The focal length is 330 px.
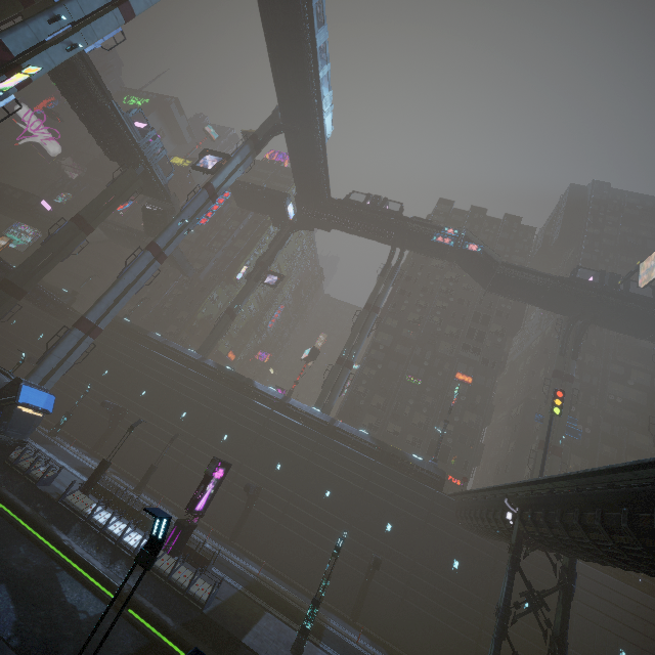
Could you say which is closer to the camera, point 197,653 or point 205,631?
point 197,653

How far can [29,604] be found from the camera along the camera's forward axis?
41.3 feet

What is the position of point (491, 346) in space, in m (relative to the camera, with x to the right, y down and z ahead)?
(24.51, 2.83, 48.88)

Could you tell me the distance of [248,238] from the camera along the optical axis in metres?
64.1

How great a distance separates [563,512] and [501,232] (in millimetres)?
54137

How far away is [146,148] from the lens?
39375 millimetres

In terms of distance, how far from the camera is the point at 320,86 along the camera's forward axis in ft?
118

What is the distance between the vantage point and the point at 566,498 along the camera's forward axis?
533 inches

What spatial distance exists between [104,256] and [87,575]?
65900mm

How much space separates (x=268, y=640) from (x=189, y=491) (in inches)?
747

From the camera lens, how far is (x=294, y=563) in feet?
94.8

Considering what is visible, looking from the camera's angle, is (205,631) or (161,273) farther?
(161,273)

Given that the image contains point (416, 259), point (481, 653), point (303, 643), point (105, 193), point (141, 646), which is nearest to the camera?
point (141, 646)

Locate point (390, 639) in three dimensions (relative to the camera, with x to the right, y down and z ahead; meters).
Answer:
(5.02, 24.84, 26.11)

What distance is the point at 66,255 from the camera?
34.0 metres

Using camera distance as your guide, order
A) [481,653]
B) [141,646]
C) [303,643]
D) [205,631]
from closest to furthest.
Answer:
1. [141,646]
2. [205,631]
3. [303,643]
4. [481,653]

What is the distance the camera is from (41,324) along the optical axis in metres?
43.9

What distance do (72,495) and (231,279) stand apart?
4544 cm

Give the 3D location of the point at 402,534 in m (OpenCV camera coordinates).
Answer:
(6.71, 18.49, 29.22)

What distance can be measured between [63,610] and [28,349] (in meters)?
41.2

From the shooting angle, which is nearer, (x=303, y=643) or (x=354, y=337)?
(x=303, y=643)

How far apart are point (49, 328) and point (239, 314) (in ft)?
105

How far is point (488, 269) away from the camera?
4141 cm
